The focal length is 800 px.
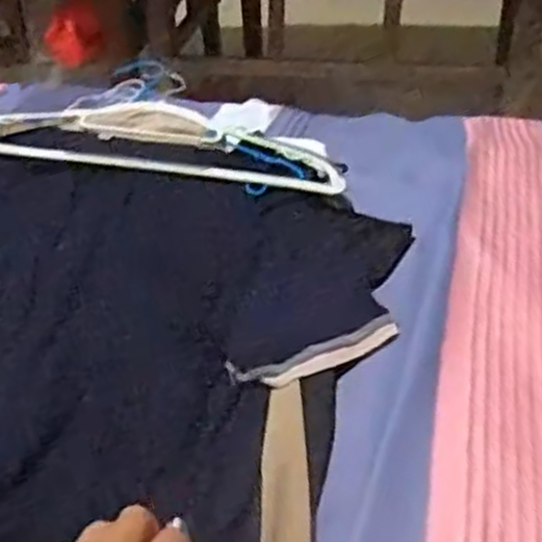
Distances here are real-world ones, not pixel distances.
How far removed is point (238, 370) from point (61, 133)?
0.366 m

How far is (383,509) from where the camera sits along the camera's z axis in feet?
1.813

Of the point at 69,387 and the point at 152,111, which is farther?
the point at 152,111

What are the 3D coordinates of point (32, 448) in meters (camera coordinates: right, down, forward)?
(-0.170, 0.127, 0.571)

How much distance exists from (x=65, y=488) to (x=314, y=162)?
1.440 ft

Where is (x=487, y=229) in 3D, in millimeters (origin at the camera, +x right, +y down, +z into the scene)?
(206, -41, 798)

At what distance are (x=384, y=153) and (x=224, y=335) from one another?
0.352 meters

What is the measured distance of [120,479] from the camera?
55.3cm

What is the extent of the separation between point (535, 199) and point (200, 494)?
1.599 ft

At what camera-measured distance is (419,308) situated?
2.326 feet

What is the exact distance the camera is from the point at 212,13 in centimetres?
220.0

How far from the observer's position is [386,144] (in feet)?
3.071

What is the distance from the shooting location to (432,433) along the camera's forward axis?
0.610 meters

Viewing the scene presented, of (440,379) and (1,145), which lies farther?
(1,145)

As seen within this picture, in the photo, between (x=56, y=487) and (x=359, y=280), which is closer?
(x=56, y=487)

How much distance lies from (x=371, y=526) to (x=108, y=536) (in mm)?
176

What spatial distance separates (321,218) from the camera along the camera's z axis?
2.621ft

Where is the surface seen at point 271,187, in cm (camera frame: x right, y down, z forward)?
(0.0, -8.4, 80.7)

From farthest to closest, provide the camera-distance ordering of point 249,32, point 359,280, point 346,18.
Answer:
point 249,32
point 346,18
point 359,280

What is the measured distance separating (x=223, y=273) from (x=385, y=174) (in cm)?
24.7

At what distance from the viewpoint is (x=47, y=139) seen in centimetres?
83.3

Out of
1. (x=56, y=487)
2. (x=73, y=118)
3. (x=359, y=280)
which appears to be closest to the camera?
(x=56, y=487)

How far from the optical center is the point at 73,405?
603mm
